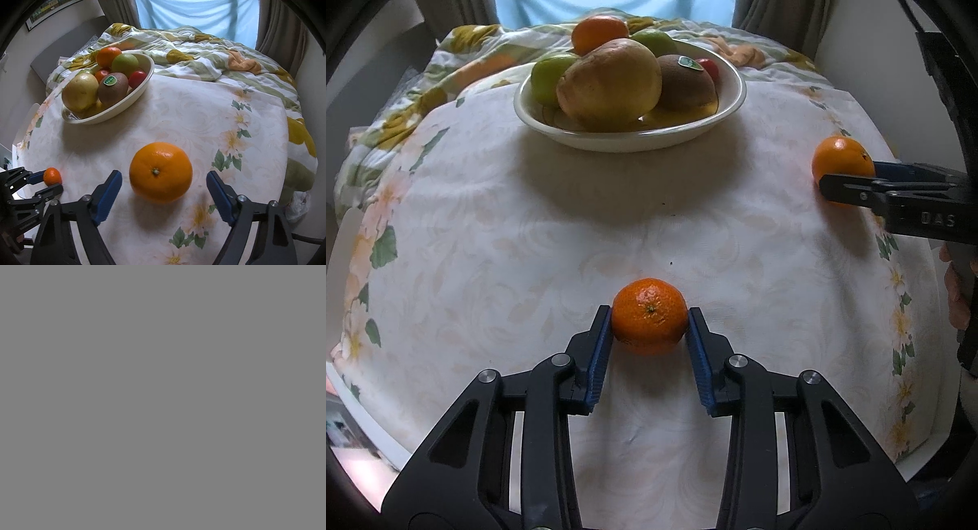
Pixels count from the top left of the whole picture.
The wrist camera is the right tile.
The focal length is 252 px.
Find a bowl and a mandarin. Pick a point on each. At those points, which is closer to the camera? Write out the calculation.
Bowl: at (630, 141), depth ≈ 13.8 cm
Mandarin: at (649, 315), depth ≈ 10.1 cm
Comparison: 10.1 < 13.8
Closer to the camera: mandarin
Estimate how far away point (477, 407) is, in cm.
5.1
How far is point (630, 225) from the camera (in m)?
0.150
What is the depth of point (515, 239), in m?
0.145
